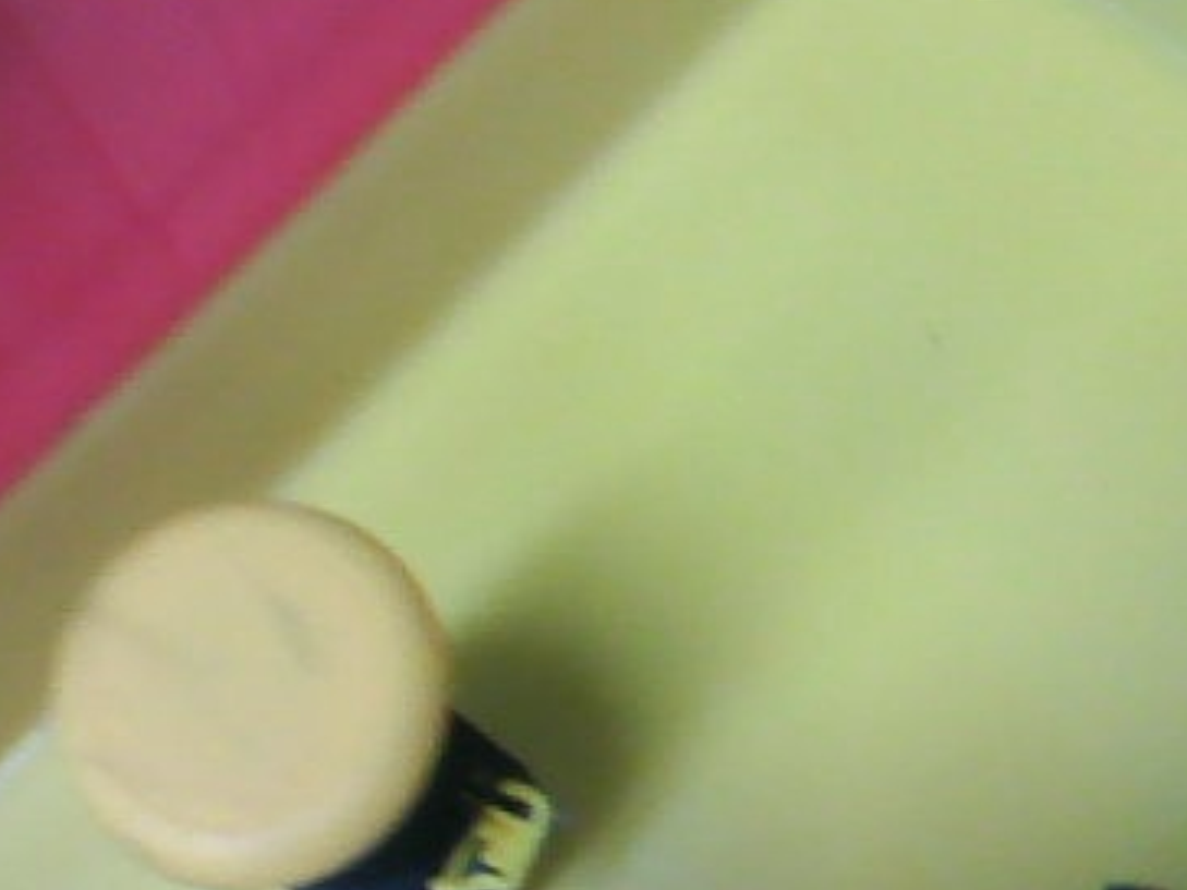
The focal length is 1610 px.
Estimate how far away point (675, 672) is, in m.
0.225
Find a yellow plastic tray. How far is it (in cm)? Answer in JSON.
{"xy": [979, 368], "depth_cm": 23.5}
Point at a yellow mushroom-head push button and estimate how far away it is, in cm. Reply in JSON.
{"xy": [259, 728], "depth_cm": 15.1}
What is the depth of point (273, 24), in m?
0.269
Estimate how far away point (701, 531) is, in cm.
23.2
